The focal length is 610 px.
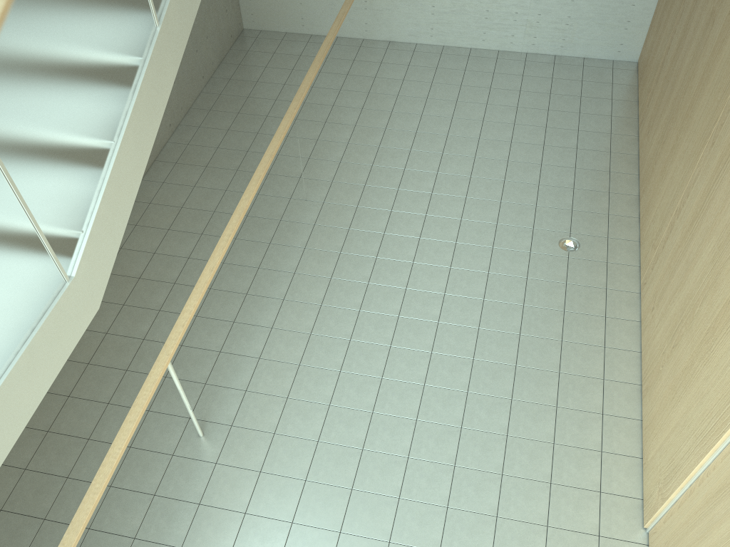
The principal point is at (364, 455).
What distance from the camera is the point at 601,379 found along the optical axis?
14.8 feet

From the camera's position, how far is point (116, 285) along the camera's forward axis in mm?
5153

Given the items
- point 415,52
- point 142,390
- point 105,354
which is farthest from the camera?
point 415,52

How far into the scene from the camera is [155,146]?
6061 millimetres

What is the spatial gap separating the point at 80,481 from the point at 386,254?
10.1 ft

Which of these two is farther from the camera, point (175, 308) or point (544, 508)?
point (175, 308)

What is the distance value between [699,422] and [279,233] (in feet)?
12.6

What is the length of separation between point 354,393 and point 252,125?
3.72 metres

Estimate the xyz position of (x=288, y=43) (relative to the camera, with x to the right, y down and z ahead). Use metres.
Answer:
(-0.92, -4.94, 7.27)

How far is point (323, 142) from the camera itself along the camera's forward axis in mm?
6177

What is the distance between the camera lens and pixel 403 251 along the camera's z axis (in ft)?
17.4

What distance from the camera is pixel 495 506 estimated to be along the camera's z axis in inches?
156

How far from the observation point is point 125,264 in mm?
5284

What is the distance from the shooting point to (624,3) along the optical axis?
21.0 ft

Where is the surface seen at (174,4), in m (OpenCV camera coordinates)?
(-1.01, -2.40, 3.22)

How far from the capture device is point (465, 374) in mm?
4555

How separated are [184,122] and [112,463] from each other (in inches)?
190

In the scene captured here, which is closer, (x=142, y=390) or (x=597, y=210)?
(x=142, y=390)

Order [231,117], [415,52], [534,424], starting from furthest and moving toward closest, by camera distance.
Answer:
[415,52] > [231,117] > [534,424]

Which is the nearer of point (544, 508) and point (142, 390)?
point (142, 390)

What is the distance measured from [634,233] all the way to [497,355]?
6.35ft

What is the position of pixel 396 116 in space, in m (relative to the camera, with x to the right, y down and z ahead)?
(0.33, -3.57, 6.39)

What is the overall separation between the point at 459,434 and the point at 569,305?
1.57 m
